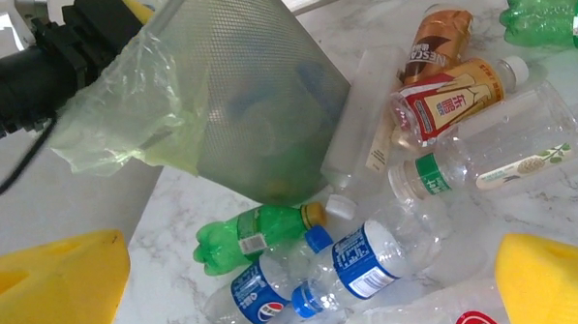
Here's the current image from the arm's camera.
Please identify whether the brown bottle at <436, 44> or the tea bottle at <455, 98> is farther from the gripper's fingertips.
brown bottle

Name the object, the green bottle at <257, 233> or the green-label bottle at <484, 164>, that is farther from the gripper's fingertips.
green bottle

